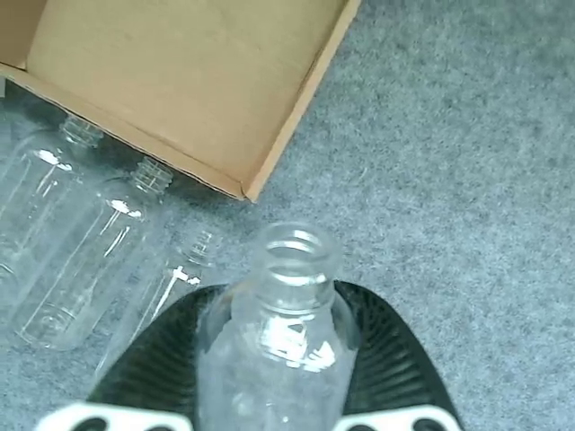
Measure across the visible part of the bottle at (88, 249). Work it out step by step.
Real size ≈ 4.3 cm
Opposite edges: (66, 235), (129, 275)
Size in pixels = √((129 − 66)² + (275 − 235)²) = 75 px
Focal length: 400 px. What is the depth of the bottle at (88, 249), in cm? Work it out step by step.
Depth = focal length × real size ÷ size in pixels = 400 × 4.3 ÷ 75 = 22.9 cm
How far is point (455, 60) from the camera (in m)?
0.233
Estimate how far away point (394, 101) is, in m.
0.235
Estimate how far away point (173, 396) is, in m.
0.082
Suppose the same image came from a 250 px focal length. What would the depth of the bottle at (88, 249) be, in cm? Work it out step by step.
Depth = focal length × real size ÷ size in pixels = 250 × 4.3 ÷ 75 = 14.3 cm
